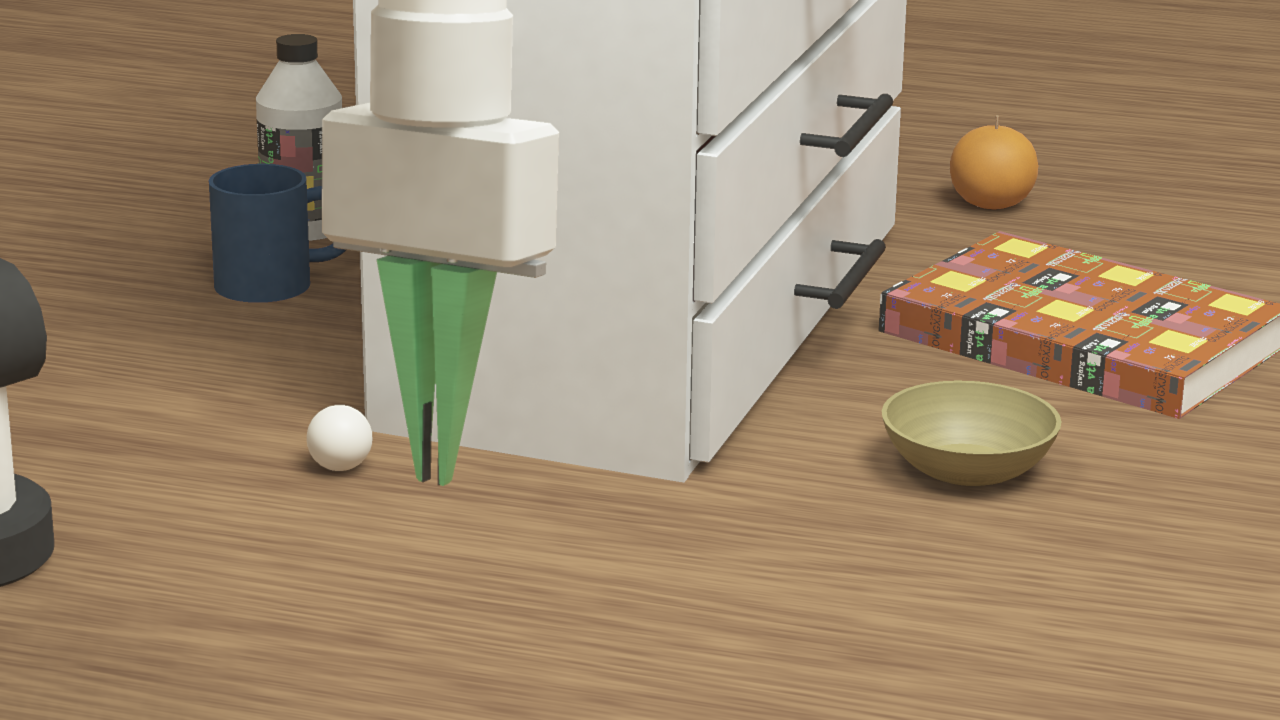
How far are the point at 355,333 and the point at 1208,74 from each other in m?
0.944

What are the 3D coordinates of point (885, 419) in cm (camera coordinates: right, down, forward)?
(14.9, 3.6, 165.4)

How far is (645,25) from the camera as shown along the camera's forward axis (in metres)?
1.549

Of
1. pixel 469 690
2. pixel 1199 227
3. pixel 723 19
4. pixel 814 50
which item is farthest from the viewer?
pixel 1199 227

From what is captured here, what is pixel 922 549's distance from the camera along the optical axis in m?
1.573

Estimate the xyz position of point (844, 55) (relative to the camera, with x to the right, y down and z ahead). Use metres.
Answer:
(0.137, -0.204, 1.828)

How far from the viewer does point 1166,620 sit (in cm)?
149.8

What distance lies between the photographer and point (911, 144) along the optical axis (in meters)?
2.250

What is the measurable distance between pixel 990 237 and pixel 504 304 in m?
0.466

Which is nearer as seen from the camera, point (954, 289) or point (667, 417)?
point (667, 417)

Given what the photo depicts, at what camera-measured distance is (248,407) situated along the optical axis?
174.5cm

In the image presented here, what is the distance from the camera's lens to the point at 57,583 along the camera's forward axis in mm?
1521

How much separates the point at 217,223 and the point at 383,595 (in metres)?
0.473

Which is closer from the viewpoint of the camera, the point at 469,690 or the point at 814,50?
the point at 469,690

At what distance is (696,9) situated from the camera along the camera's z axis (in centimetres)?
153.9

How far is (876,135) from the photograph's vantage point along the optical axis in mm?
1949

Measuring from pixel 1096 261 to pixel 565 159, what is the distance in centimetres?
49.4
